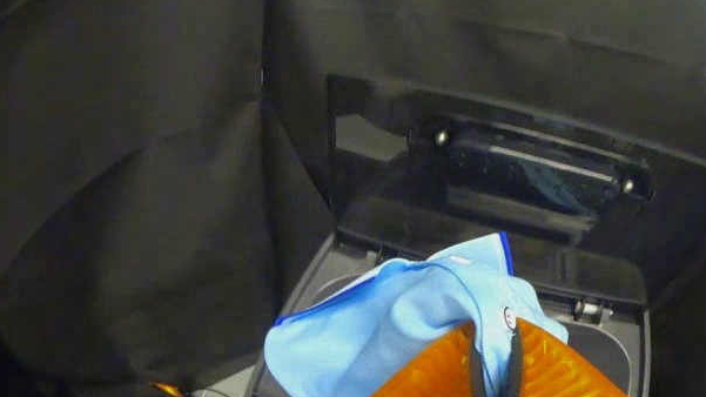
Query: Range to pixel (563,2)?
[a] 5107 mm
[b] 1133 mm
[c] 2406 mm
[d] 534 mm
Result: d
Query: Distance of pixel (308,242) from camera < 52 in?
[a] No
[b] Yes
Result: b
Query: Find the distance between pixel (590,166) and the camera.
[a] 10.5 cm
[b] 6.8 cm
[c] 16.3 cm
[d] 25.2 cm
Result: d
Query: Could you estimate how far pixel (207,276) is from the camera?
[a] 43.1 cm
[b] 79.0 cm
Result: b
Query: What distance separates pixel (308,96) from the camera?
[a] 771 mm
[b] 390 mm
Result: a
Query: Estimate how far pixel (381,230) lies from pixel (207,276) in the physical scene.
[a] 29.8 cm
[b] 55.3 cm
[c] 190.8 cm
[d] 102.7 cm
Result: b
